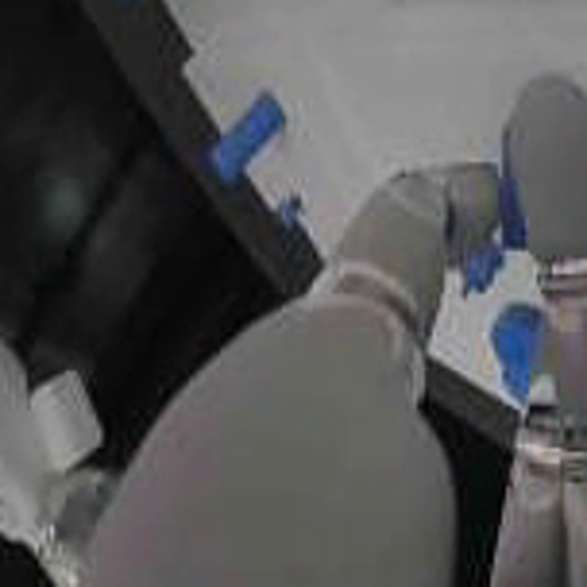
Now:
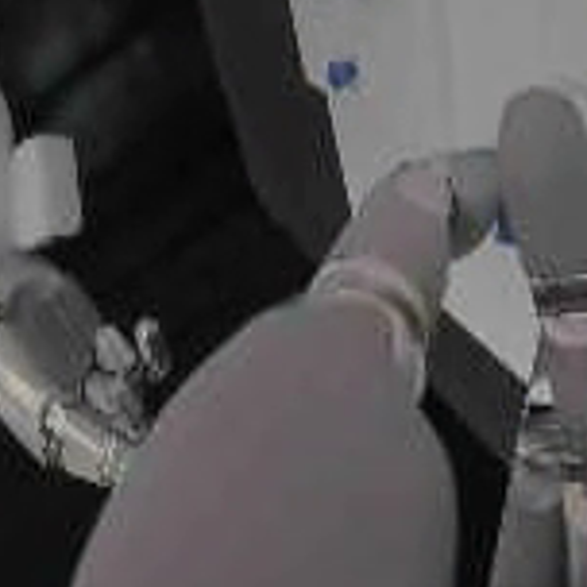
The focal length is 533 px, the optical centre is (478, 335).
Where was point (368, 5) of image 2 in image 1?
[290, 158]
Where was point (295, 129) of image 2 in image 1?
[281, 236]
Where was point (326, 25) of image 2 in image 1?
[266, 169]
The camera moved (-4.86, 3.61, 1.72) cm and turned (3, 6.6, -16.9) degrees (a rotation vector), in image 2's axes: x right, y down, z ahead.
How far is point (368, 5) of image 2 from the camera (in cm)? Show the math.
In image 1: (290, 158)
Lens distortion: too large to triangulate
Estimated depth ≈ 23.4 cm
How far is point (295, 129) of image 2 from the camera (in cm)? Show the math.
In image 1: (281, 236)
Lens distortion: too large to triangulate
Estimated depth ≈ 42.5 cm
